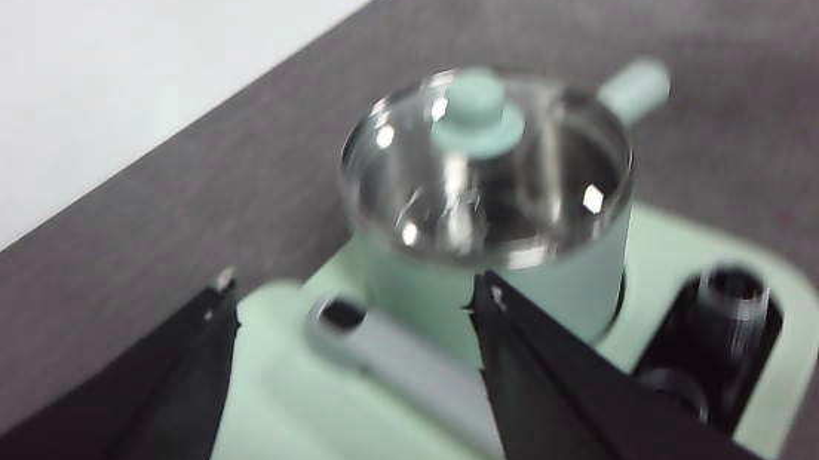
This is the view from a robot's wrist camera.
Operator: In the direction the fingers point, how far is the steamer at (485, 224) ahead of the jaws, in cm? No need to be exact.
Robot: 28
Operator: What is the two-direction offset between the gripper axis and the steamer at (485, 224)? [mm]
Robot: right 82; down 133
